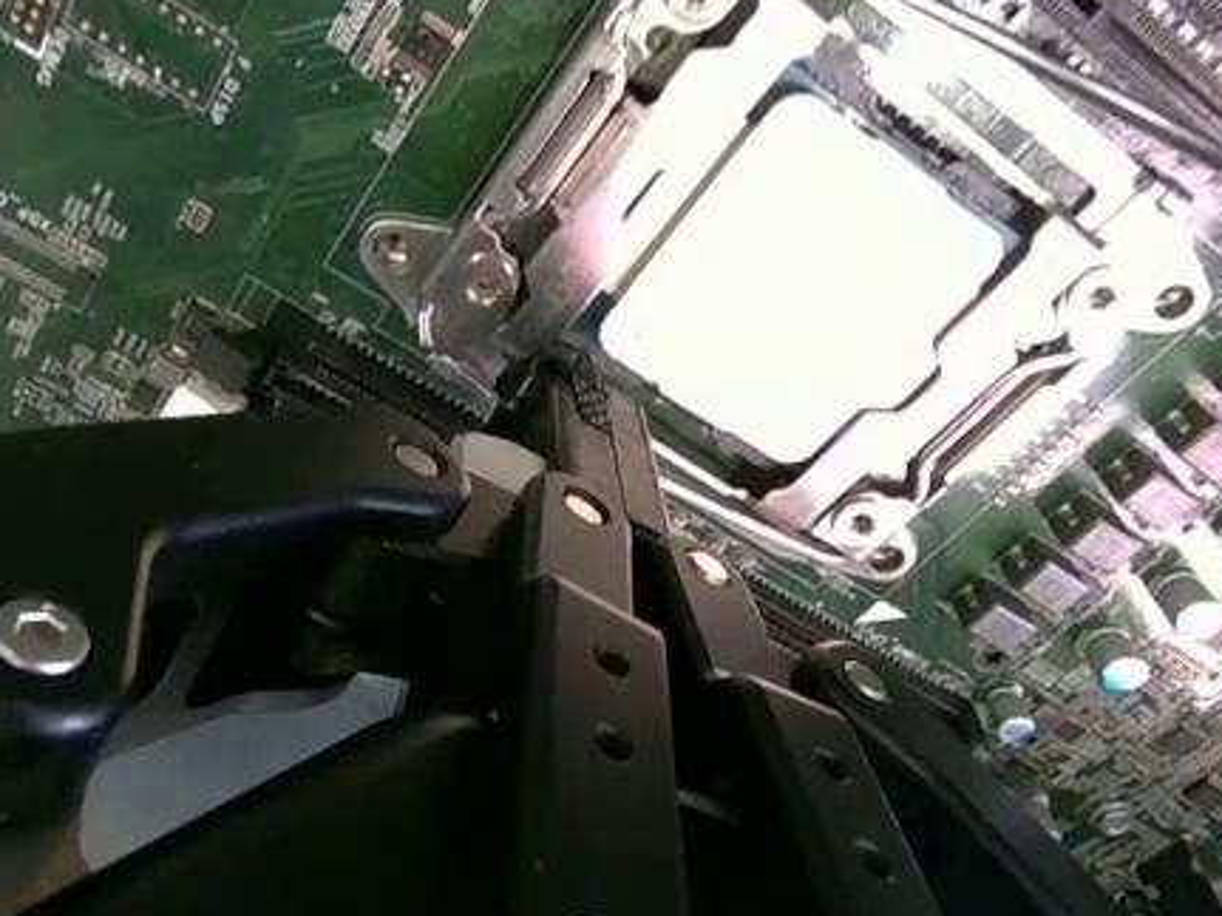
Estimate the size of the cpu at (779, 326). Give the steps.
Real span ~ 4.3 cm
Endpoints: (713, 420), (901, 157)
Apparent span = sqrt((901 - 713)**2 + (420 - 157)**2) = 323 px
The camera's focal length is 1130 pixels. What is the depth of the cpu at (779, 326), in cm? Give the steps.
Depth = focal length * real span / apparent span = 1130 * 4.3 / 323 = 15.0 cm
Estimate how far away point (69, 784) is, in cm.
7.4
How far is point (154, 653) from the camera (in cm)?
9.6
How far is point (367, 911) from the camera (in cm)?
7.1
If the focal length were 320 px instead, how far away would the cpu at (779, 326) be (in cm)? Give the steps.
Depth = focal length * real span / apparent span = 320 * 4.3 / 323 = 4.3 cm
